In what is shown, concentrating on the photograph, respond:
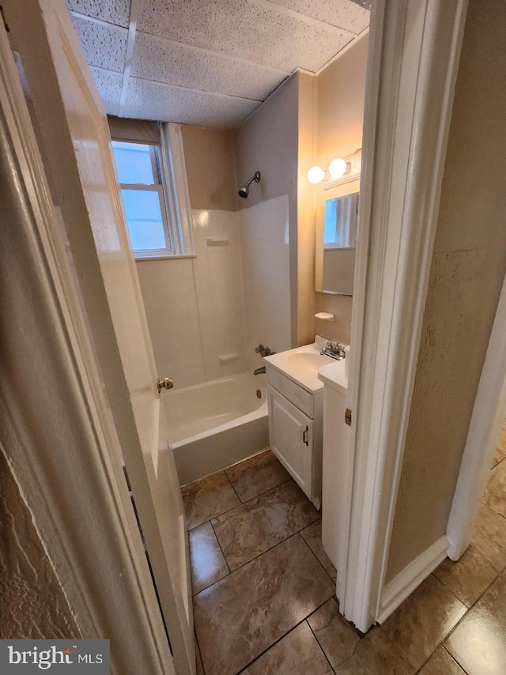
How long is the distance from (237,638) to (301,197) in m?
2.12

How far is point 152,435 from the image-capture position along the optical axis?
756 mm

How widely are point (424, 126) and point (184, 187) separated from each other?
1910mm

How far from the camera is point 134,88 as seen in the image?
144 cm

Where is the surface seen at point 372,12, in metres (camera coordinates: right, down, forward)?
(0.23, -0.63, 0.50)

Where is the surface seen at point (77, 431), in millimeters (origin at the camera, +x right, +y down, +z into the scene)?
(-208, 111, 306)

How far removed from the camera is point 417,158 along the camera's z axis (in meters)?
0.49

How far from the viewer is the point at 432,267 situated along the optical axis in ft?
2.02

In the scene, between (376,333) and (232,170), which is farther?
(232,170)

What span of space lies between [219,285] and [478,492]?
81.8 inches

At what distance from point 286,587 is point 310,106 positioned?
95.3 inches

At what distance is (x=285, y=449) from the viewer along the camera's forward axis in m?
1.54

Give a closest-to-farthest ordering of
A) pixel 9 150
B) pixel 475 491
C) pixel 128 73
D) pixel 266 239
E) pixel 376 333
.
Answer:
1. pixel 9 150
2. pixel 376 333
3. pixel 475 491
4. pixel 128 73
5. pixel 266 239

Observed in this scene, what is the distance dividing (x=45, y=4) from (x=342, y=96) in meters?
1.46

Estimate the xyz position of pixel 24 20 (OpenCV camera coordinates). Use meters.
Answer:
(-0.27, -0.37, 0.30)

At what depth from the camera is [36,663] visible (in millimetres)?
326

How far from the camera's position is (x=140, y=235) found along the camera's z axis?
215 centimetres

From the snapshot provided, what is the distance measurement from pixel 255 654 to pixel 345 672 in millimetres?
314

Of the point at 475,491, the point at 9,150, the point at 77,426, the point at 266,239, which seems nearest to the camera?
the point at 9,150

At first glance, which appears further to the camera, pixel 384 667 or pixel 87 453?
pixel 384 667

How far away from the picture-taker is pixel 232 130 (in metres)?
2.04

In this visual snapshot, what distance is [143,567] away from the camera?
1.41ft

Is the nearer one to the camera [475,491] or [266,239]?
[475,491]
